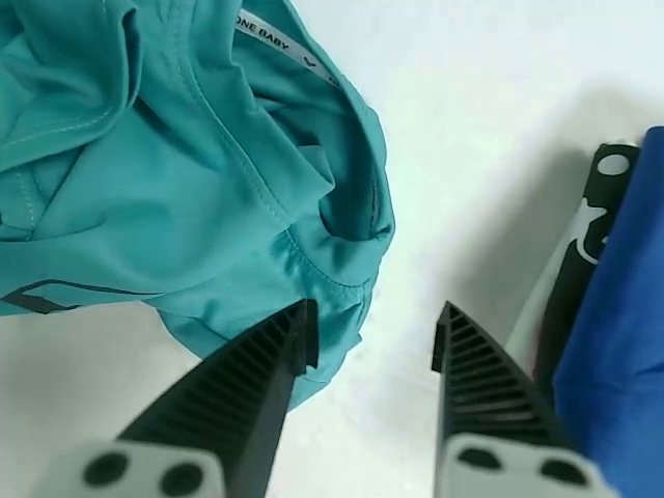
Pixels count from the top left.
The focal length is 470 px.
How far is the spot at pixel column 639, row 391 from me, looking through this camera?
0.153 m
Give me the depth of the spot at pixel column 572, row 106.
0.214 m
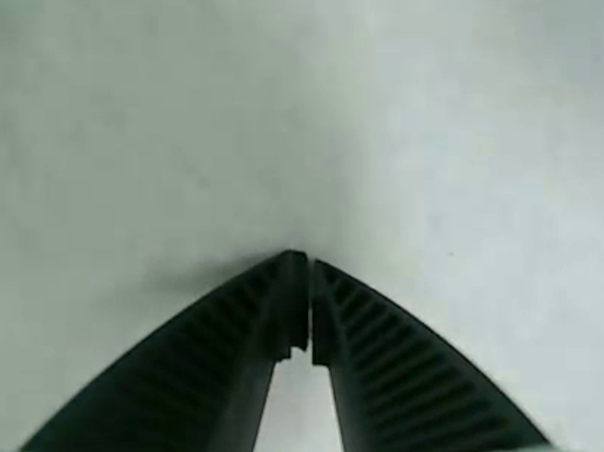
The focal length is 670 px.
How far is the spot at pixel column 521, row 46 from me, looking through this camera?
0.109 m
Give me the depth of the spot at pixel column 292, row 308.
0.119 m
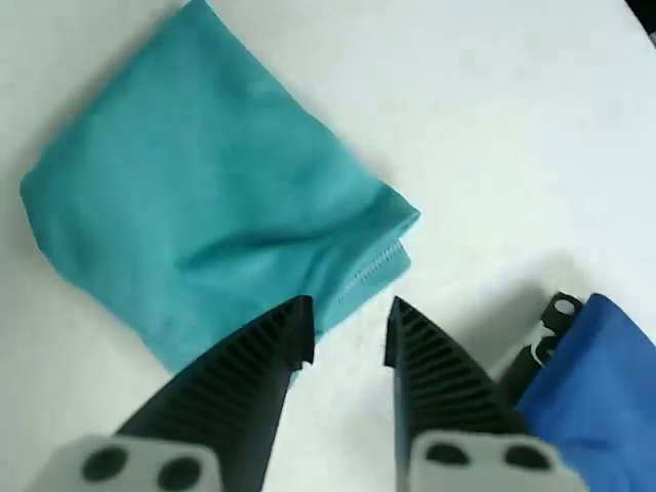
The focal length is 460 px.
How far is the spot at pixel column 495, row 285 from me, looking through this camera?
0.302 m
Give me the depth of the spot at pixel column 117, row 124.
0.239 m
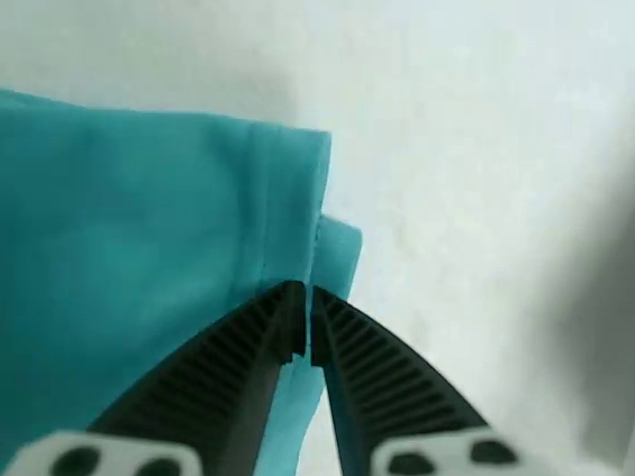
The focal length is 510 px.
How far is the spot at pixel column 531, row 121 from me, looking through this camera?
0.147 m
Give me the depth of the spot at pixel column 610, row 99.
0.145 m
